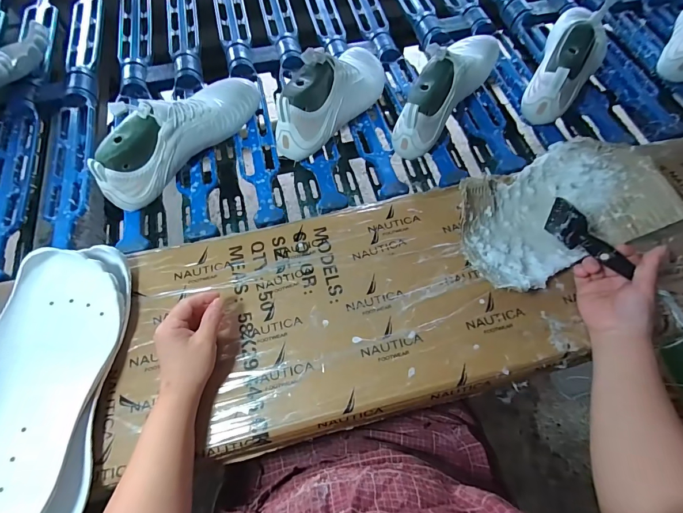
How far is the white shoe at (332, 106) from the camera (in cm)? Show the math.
Opposite edges: (276, 150), (380, 62)
Actual size across the view: about 21.3 cm
Apparent size = sqrt((380 - 276)^2 + (150 - 62)^2) = 136 px
Focal length: about 350 px
Distance from the camera = focal length * actual size / apparent size = 350 * 21.3 / 136 = 54.8 cm
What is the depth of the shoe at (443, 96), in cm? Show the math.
Opposite edges: (489, 35), (396, 153)
Actual size across the view: about 23.7 cm
Apparent size = sqrt((489 - 396)^2 + (153 - 35)^2) = 150 px
Distance from the camera = focal length * actual size / apparent size = 350 * 23.7 / 150 = 55.3 cm
